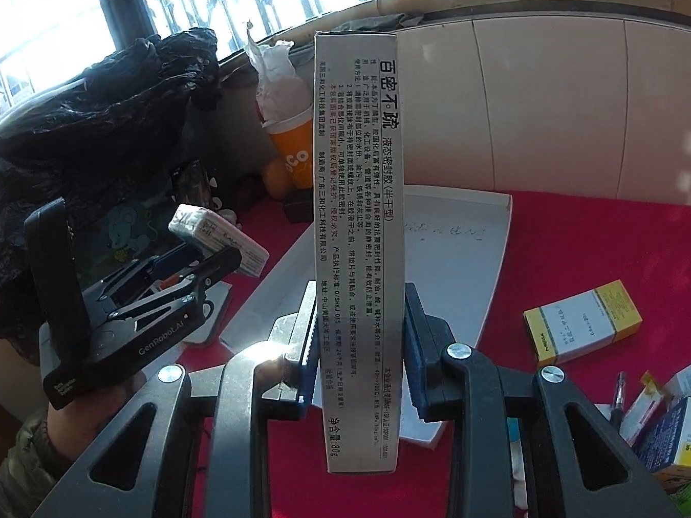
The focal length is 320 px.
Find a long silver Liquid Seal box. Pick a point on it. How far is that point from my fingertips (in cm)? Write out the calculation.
Where the fingertips would meet: pixel (361, 303), depth ≈ 12.9 cm
Long silver Liquid Seal box: pixel (358, 215), depth ≈ 9.1 cm
Forward = object depth - fingertip depth = 9.1 - 12.9 = -3.8 cm
Right of the fingertips ≈ -0.1 cm
Down from the fingertips ≈ -3.7 cm
Straight-line distance = sqrt(forward^2 + right^2 + down^2) = sqrt((-3.8)^2 + (-0.1)^2 + (-3.7)^2) = 5.3 cm
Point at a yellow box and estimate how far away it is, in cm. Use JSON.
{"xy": [581, 323], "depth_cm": 22.1}
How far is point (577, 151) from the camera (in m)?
0.345
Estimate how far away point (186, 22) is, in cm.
75.5
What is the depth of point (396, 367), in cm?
9.2
